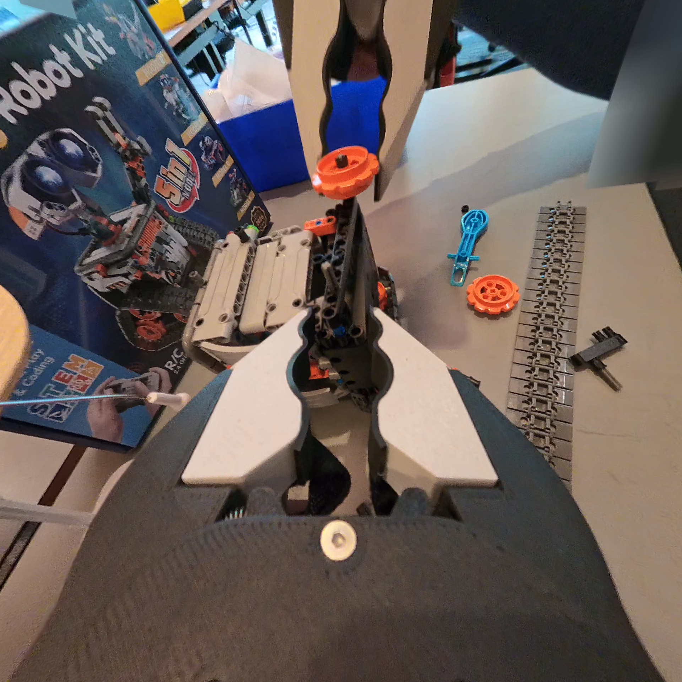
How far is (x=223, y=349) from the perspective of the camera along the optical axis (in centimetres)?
15.0

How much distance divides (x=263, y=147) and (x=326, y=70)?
270 millimetres

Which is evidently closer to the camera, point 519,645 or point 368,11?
point 519,645

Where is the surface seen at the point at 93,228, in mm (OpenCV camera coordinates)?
(-189, -86, 220)

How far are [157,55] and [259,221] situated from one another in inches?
6.49

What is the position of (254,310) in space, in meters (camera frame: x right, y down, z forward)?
(-0.049, -0.017, 0.165)

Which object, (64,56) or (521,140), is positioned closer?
(64,56)

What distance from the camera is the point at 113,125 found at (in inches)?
8.82

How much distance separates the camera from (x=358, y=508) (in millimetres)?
194

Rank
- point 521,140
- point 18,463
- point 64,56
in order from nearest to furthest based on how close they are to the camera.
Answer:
point 64,56 < point 18,463 < point 521,140

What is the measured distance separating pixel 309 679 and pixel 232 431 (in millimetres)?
48

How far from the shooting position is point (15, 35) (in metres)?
0.176

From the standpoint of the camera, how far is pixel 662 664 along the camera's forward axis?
133mm

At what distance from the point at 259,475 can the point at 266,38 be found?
3.991 metres

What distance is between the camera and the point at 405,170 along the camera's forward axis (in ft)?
1.261

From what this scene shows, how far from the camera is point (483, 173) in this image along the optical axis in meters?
0.339

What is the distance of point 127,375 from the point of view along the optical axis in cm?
25.3

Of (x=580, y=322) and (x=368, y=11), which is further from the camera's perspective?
(x=580, y=322)

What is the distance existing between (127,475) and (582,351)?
0.846 ft

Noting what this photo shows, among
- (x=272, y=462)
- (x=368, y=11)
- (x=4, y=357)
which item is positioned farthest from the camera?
(x=368, y=11)

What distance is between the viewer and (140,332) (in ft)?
0.844

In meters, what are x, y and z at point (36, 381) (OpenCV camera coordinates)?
(-0.212, 0.028, 0.200)

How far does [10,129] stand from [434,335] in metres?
0.321
